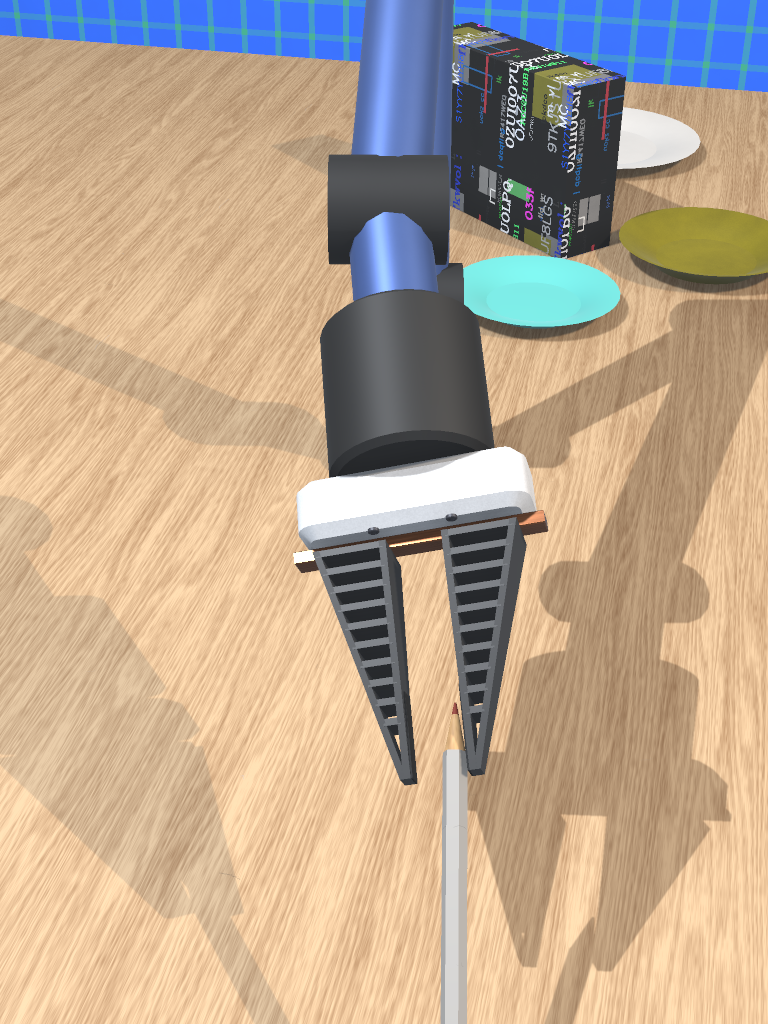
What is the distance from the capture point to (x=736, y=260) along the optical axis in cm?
127.3

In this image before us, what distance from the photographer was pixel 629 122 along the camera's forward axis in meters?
1.57

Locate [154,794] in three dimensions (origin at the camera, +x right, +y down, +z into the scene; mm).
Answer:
(-114, 140, 720)

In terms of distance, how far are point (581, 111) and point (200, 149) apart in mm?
470

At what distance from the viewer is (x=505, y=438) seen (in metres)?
1.02

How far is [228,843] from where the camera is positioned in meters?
0.69

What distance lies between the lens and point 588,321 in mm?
1176

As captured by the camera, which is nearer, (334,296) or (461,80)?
(334,296)

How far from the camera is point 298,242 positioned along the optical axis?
1.31m

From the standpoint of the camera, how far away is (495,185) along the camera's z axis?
1320 mm

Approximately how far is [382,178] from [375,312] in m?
0.08

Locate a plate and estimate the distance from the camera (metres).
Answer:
(538,291), 1.215 metres

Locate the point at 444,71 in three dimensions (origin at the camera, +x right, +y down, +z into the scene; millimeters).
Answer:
(36, -264, 869)

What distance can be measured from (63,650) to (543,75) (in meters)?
0.68

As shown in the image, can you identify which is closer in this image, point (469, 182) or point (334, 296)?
point (334, 296)

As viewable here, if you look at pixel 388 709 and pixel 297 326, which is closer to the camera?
pixel 388 709

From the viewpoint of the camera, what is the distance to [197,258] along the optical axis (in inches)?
50.26

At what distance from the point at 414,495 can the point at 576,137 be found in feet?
2.29
